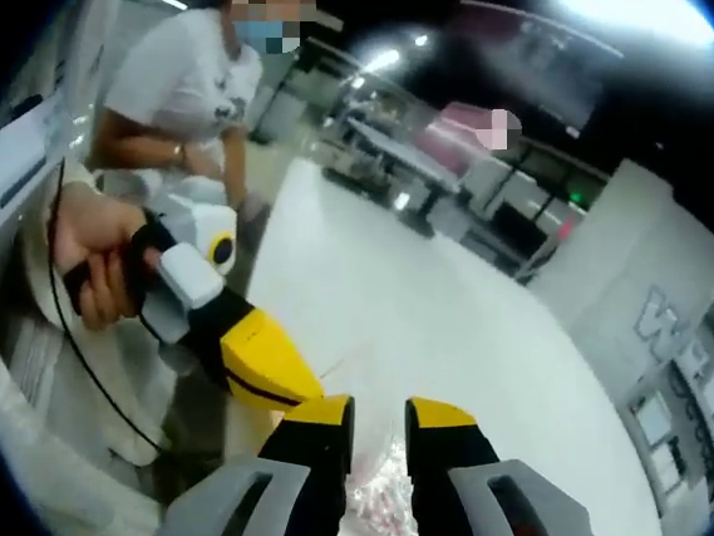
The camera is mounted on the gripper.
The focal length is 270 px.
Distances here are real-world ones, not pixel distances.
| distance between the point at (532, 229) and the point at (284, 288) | 10.4 ft |
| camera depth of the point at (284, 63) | 9.0 ft |
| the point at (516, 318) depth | 1.8 ft |
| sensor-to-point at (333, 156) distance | 12.5 ft |
